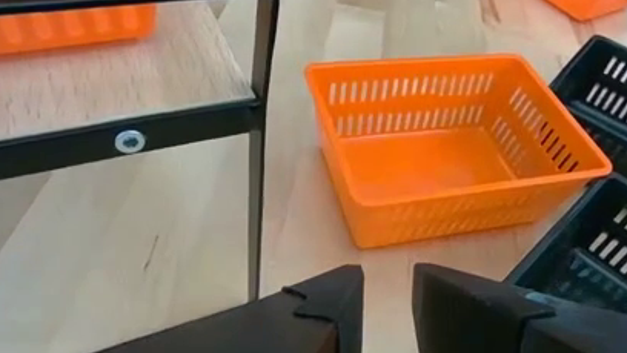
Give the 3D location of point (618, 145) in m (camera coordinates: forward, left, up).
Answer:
(0.335, -0.212, 0.022)

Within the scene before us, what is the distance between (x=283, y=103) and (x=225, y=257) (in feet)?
0.47

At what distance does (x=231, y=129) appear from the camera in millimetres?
144

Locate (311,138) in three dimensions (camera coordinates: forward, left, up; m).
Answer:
(0.359, 0.001, 0.026)

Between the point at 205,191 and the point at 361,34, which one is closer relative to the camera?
the point at 205,191

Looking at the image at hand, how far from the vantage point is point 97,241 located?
280 mm

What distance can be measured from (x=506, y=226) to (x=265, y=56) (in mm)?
244

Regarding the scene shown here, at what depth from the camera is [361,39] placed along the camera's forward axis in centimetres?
45.2

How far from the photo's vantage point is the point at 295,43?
438 millimetres

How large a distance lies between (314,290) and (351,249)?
0.712 feet

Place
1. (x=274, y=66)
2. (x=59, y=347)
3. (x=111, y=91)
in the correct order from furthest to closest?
(x=274, y=66)
(x=59, y=347)
(x=111, y=91)

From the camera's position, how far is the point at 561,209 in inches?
13.11

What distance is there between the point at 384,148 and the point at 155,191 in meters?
0.16

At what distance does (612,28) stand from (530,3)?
0.09 metres

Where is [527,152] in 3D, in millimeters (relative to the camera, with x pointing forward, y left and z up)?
(335, -147, 16)

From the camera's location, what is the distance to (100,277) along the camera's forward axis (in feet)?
0.87

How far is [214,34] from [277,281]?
156mm

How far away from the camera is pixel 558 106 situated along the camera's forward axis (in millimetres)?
310

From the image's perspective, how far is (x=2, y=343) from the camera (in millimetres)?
233

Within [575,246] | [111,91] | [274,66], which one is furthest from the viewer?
[274,66]

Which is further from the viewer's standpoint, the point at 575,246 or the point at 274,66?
the point at 274,66

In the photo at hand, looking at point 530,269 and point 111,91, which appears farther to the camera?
point 530,269

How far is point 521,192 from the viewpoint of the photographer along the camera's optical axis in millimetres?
275
